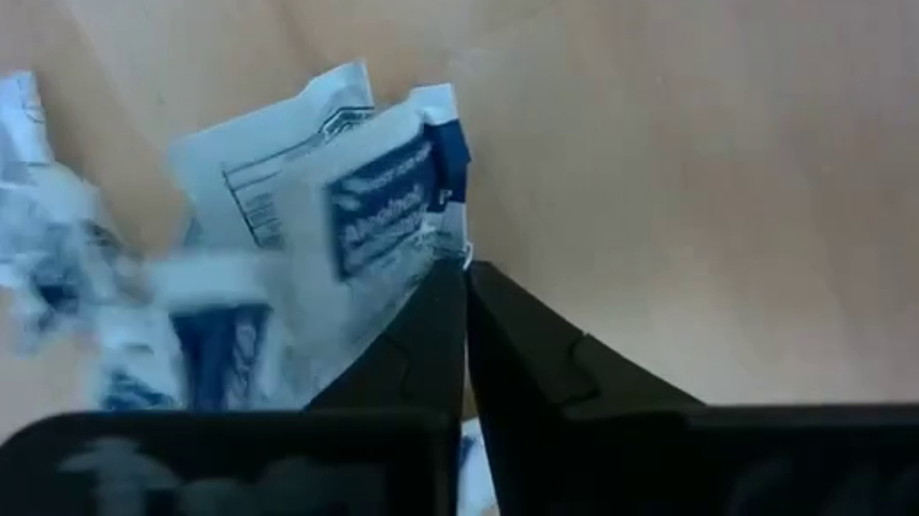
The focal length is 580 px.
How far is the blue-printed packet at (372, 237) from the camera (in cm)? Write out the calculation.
Actual size ≈ 3.3 cm
Opposite edges: (287, 240), (465, 234)
Apparent size = √((465 - 287)² + (240 - 234)²) = 178 px
Distance from the camera = focal length · actual size / apparent size = 580 · 3.3 / 178 = 10.8 cm
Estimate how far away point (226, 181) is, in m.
0.110
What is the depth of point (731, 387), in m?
0.106
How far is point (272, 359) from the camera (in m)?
0.113
